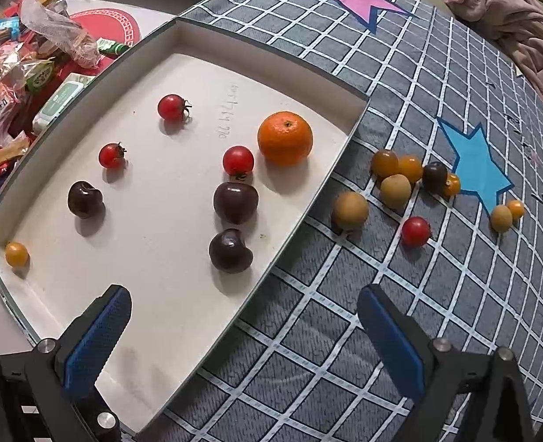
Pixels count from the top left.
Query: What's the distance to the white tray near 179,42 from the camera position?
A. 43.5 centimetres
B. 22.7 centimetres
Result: B.
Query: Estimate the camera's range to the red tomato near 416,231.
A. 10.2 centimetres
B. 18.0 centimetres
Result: B.
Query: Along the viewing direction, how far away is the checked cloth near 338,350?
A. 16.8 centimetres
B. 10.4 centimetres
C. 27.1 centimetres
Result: A.
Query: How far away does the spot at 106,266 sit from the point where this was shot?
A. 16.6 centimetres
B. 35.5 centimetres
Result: A.
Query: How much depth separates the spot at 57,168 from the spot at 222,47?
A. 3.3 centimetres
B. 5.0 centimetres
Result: A.
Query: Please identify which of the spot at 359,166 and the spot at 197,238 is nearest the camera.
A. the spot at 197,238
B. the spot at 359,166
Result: A.
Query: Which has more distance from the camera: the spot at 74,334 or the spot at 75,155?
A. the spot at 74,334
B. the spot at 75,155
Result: B.
